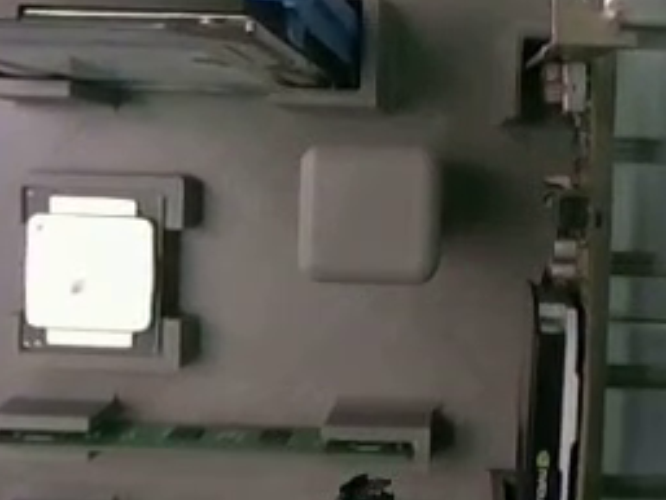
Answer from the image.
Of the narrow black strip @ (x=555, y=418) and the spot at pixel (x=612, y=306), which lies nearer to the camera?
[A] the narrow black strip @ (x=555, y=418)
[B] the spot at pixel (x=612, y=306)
[A]

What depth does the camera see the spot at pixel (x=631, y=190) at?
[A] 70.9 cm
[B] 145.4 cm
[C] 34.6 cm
[C]

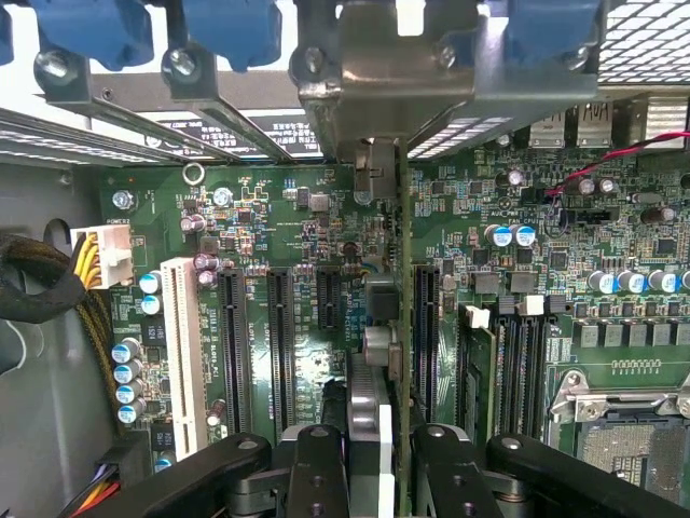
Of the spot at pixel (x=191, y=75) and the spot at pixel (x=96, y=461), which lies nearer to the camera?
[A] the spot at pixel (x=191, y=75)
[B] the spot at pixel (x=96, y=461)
[A]

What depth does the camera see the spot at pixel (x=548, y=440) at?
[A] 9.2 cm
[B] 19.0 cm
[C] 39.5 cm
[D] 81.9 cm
[B]

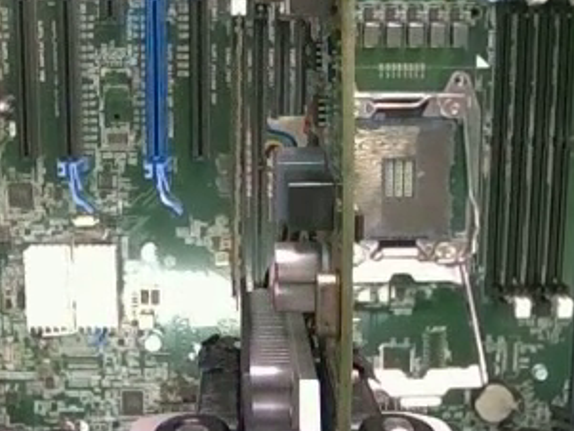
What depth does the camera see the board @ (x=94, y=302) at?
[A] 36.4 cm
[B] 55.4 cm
[A]

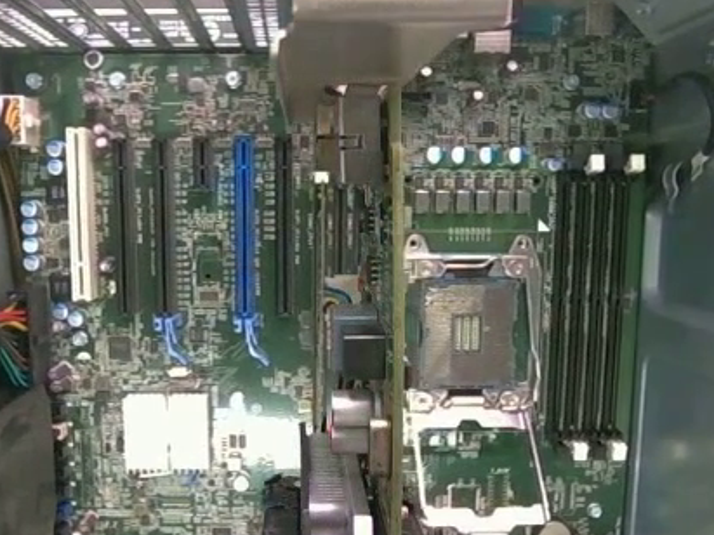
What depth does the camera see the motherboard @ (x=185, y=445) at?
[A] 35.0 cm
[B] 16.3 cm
[A]

